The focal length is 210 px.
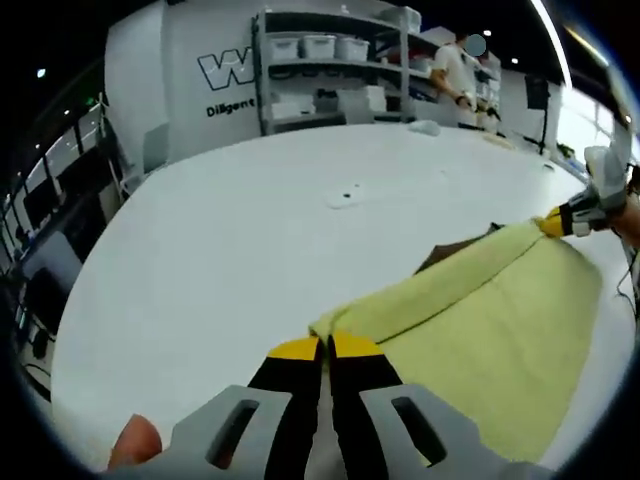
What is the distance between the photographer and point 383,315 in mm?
122

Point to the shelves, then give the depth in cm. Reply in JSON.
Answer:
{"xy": [405, 72], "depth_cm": 164.5}

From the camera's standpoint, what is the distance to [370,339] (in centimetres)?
11.7

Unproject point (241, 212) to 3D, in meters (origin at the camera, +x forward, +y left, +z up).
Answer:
(0.265, 0.109, 0.036)

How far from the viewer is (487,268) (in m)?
0.148

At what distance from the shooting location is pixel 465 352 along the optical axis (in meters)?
0.097

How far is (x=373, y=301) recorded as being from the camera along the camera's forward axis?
128mm

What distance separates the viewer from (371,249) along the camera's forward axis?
7.74 inches

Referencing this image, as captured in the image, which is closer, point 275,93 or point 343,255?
point 343,255

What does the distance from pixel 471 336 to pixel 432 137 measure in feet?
2.528

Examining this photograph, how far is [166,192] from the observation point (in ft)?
1.210

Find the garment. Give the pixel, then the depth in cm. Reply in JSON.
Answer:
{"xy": [480, 331], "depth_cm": 10.5}

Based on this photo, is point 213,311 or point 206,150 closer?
point 213,311

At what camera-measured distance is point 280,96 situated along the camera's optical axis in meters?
1.664

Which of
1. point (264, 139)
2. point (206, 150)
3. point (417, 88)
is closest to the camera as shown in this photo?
point (264, 139)

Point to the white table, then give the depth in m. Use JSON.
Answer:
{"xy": [250, 231], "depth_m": 0.230}

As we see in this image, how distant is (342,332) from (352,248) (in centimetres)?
10.2

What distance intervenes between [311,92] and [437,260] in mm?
2580

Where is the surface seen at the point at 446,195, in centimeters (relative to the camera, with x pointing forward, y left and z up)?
(27.9, -18.5, 6.7)

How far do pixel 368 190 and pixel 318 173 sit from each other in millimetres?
105
